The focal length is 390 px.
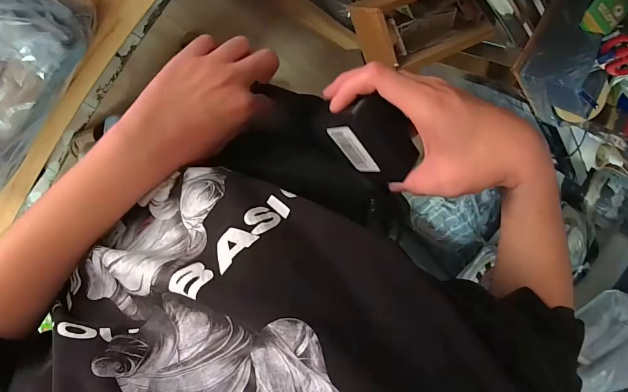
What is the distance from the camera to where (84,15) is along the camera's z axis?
0.417m

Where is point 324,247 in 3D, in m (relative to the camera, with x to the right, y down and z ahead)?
(0.007, 0.030, 0.232)

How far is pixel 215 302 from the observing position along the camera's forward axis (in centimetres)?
20.3

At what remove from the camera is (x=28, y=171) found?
0.572 meters

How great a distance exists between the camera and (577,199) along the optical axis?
117.3 centimetres

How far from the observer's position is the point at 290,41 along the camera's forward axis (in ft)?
4.528

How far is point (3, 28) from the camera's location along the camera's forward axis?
1.005 ft

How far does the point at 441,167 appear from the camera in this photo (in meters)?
0.281

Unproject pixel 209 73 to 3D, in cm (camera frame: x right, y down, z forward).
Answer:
(-8.3, -10.1, 30.1)

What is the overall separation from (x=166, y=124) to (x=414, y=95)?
186mm

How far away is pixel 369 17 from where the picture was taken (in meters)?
0.609

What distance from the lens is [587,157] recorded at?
0.797 m

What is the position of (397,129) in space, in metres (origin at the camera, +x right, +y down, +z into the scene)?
(0.073, -0.055, 0.327)
